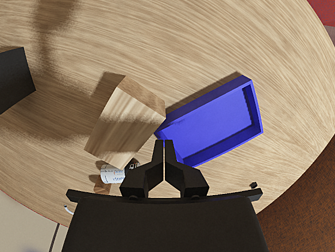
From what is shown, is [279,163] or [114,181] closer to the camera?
[114,181]

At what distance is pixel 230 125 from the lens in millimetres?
168

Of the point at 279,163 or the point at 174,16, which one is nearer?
the point at 174,16

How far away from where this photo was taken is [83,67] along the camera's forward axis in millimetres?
127

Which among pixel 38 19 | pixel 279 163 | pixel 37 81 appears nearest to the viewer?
pixel 38 19

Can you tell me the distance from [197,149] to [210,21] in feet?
0.468

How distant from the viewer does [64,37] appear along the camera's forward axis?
0.108 meters

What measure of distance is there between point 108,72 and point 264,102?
178mm

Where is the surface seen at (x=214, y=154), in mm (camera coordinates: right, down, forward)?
(56, 33, 173)

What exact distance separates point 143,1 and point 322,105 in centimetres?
30.0

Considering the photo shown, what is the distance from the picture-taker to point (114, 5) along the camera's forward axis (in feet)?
0.326

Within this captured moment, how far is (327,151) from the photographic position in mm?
259

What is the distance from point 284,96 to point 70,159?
31.0cm

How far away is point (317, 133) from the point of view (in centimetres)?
19.4

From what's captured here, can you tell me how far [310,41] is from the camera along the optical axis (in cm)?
11.1

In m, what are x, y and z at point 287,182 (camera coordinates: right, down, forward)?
(0.288, 0.137, 0.269)

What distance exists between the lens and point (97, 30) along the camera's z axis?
0.110 m

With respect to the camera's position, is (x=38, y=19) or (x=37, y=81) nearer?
(x=38, y=19)

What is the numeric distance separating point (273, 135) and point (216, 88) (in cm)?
12.3

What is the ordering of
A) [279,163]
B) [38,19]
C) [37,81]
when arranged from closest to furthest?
[38,19] < [37,81] < [279,163]

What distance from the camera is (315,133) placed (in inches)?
7.59

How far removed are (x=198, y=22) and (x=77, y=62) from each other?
0.121 metres

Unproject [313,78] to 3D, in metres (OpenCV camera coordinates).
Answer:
(0.207, -0.066, 0.138)
